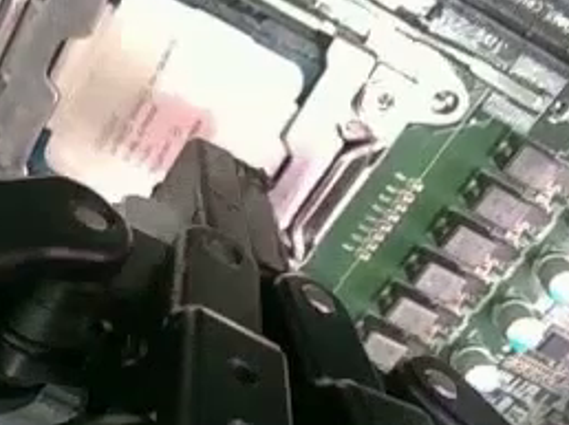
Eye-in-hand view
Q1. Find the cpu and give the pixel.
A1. (151, 80)

